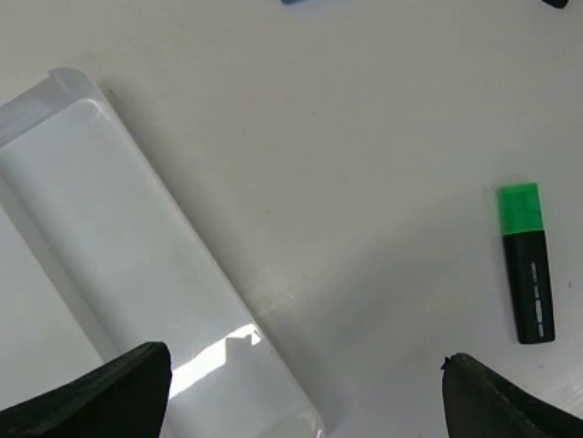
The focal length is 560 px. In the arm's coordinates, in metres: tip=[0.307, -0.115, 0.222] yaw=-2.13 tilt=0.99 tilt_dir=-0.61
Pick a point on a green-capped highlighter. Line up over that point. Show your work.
Green-capped highlighter: pixel (525, 268)
Going straight down, the gripper lands at: (291, 358)
Offset right in the picture ~ 0.149 m
Offset up in the picture ~ 0.058 m
Picture right, in the arm's axes = (cos(yaw), sin(yaw)) = (cos(-2.13), sin(-2.13)) = (-0.531, -0.848)
Picture up, in the arm's axes = (-sin(yaw), cos(yaw)) = (0.848, -0.531)
Move = offset right * picture right + offset up * picture up = 0.149 * (-0.531, -0.848) + 0.058 * (0.848, -0.531) = (-0.030, -0.157) m
Goal = tip + move = (0.307, -0.115) + (-0.030, -0.157) = (0.277, -0.272) m
Length of the move = sqrt((-0.030)**2 + (-0.157)**2) = 0.160 m
Already lined up (within 0.02 m)? 0.160 >= 0.02, so no
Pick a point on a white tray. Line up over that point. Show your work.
White tray: pixel (57, 222)
Going straight down, the gripper lands at: (291, 358)
Offset right in the picture ~ -0.148 m
Offset up in the picture ~ 0.084 m
Picture right, in the arm's axes = (cos(yaw), sin(yaw)) = (cos(-2.13), sin(-2.13)) = (-0.531, -0.848)
Picture up, in the arm's axes = (-sin(yaw), cos(yaw)) = (0.848, -0.531)
Move = offset right * picture right + offset up * picture up = -0.148 * (-0.531, -0.848) + 0.084 * (0.848, -0.531) = (0.150, 0.081) m
Goal = tip + move = (0.307, -0.115) + (0.150, 0.081) = (0.457, -0.034) m
Length of the move = sqrt(0.150**2 + 0.081**2) = 0.170 m
Already lined up (within 0.02 m)? 0.170 >= 0.02, so no
